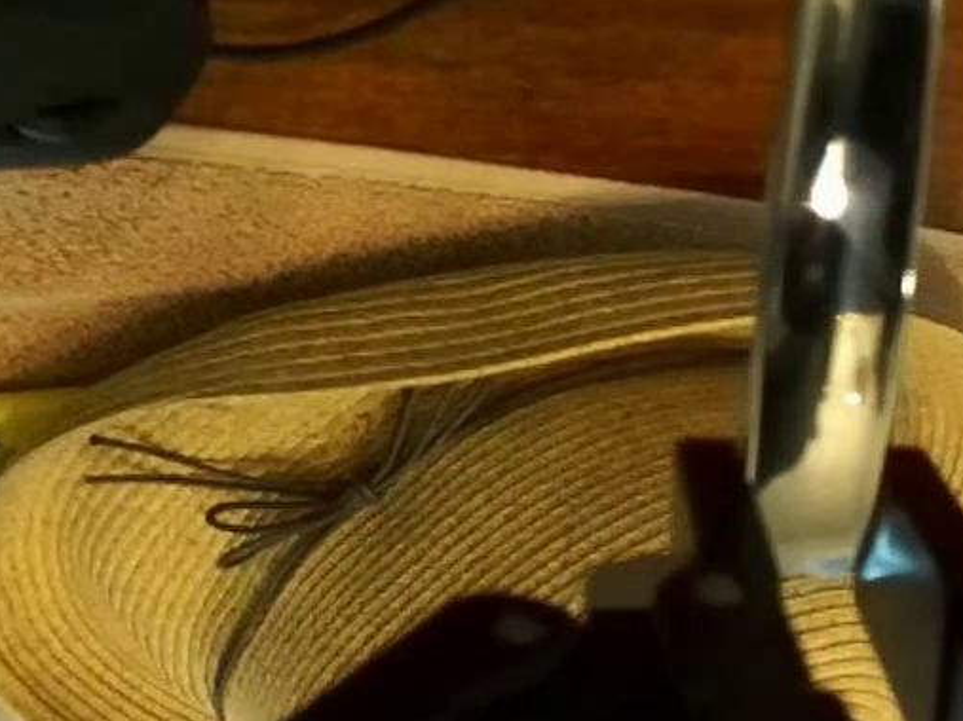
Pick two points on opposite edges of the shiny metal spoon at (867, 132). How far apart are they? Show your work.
True span: about 1.5 cm
Edges: (786, 123), (927, 140)
Apparent span = sqrt((927 - 786)^2 + (140 - 123)^2) = 142 px
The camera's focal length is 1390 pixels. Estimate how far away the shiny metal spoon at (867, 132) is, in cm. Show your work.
Depth = focal length * true span / apparent span = 1390 * 1.5 / 142 = 14.7 cm
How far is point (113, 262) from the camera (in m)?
0.305
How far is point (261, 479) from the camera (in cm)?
35.4
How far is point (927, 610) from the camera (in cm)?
13.7
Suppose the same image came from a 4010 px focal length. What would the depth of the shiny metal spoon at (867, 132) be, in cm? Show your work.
Depth = focal length * true span / apparent span = 4010 * 1.5 / 142 = 42.4 cm
